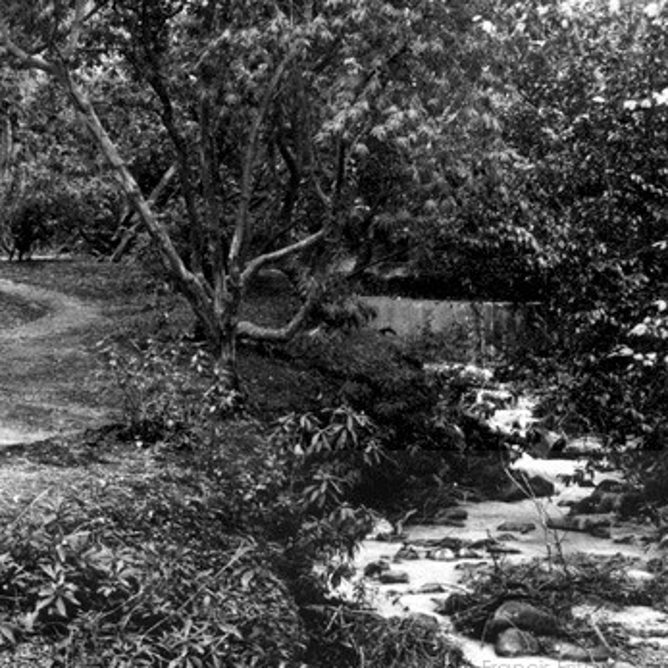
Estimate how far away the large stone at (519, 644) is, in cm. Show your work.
Endpoints: (494, 644), (539, 644)
Real span ≈ 22.6 cm
Span in pixels = 539 − 494 = 45 px
Focal length ≈ 1250 px
Depth = focal length × real span / span in pixels = 1250 × 22.6 / 45 = 627.8 cm
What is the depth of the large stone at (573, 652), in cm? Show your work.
Endpoints: (543, 648), (611, 656)
Real span ≈ 34.5 cm
Span in pixels = √((611 − 543)² + (656 − 648)²) = 68 px
Depth = focal length × real span / span in pixels = 1250 × 34.5 / 68 = 634.2 cm
